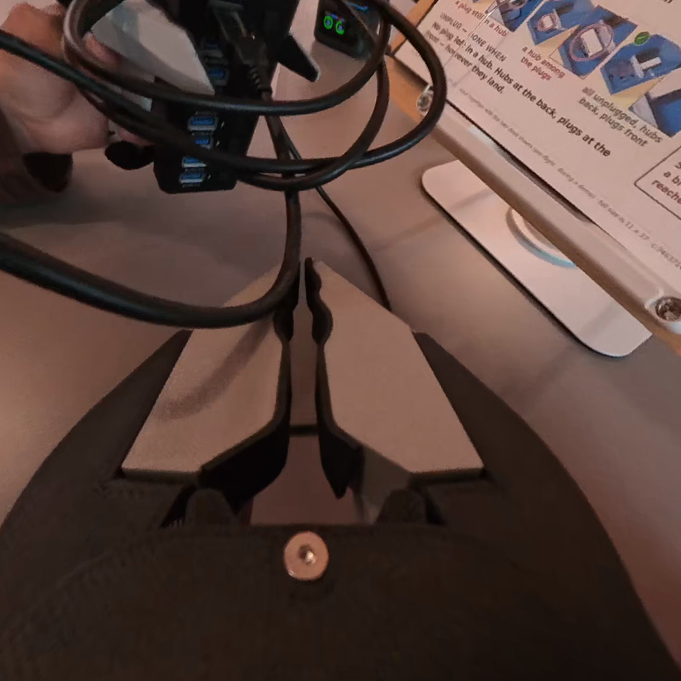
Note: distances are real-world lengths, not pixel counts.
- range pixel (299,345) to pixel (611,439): 20.8 centimetres.
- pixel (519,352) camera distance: 28.8 centimetres.
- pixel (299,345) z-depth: 24.7 centimetres.
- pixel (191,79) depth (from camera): 13.1 centimetres.
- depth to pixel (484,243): 33.3 centimetres.
